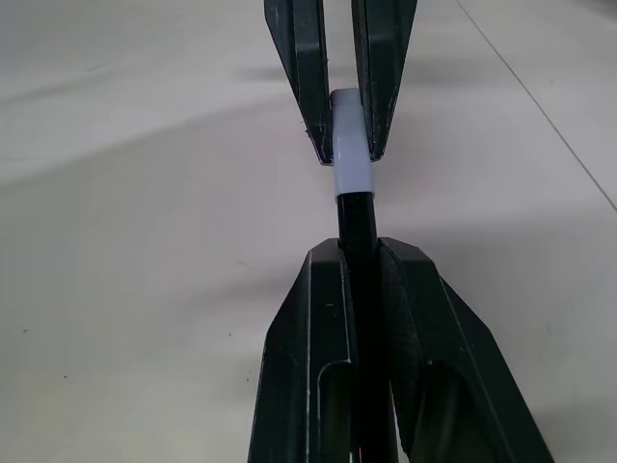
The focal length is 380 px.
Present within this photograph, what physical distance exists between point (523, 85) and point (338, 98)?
0.219 metres

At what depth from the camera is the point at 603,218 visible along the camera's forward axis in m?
0.205

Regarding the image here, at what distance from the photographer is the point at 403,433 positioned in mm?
66

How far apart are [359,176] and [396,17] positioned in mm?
41

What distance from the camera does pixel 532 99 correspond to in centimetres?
25.3

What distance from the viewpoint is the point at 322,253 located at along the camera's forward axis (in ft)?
0.276

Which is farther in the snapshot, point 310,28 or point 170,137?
point 170,137

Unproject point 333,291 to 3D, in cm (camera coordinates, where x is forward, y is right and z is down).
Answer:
(6.9, 0.5, 1.1)

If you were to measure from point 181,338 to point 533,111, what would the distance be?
0.827 ft

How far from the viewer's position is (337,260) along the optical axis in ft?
0.255

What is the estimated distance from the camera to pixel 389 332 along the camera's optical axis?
7.3 centimetres

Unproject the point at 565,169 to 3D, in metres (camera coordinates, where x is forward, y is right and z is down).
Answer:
(0.221, 0.154, -0.036)

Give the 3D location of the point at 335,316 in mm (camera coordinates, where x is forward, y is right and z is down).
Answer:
(63, 5, 14)

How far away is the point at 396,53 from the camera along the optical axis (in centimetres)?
9.5

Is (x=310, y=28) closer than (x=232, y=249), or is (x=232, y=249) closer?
(x=310, y=28)

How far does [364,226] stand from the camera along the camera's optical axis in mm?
89

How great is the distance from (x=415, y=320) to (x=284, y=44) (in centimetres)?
7.6

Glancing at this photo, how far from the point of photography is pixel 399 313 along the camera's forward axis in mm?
68
